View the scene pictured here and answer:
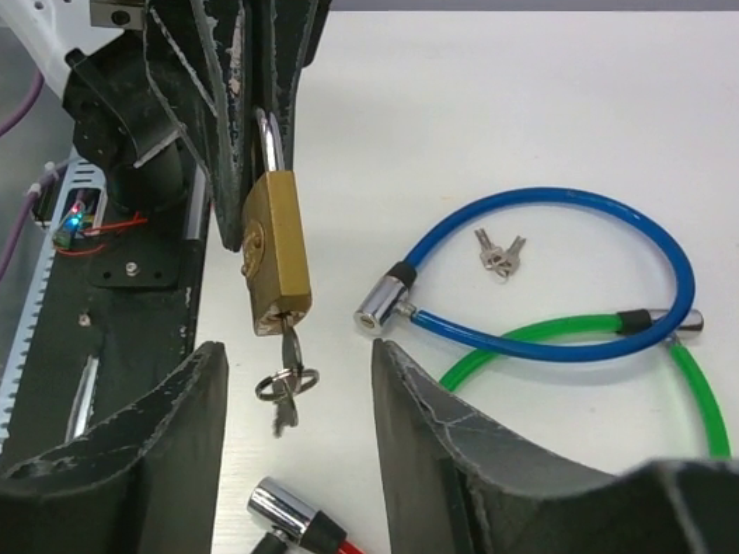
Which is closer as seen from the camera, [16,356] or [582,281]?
[16,356]

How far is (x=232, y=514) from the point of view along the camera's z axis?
37.3cm

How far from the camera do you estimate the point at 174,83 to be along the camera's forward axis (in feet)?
0.639

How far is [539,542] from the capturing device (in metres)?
0.050

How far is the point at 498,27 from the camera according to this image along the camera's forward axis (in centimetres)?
68.7

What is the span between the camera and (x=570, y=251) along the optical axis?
0.514 meters

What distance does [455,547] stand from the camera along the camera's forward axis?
0.210 ft

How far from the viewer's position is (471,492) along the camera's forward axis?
0.062 metres

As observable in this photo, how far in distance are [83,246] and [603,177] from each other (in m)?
0.453

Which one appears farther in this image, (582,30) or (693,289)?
(582,30)

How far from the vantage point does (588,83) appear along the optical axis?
2.094 ft

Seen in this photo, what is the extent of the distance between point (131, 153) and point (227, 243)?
0.276 metres

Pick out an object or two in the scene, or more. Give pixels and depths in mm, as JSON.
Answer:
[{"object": "stiff padlock", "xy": [274, 261], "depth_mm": 137}]

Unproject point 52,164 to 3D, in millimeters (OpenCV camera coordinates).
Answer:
(-284, -101, 516)

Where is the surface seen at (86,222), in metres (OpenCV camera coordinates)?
(-0.237, -0.046, 0.485)

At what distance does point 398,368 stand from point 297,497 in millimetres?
294

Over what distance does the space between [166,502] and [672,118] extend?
2.141 ft

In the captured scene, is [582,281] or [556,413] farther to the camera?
[582,281]
